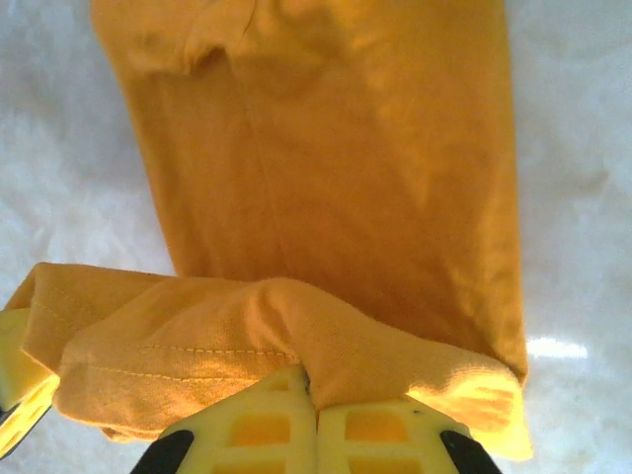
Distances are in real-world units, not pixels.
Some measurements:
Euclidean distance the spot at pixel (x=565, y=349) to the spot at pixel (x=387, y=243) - 0.09 meters
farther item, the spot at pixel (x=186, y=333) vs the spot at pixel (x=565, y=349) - The spot at pixel (x=565, y=349)
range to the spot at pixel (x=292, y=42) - 0.18 meters
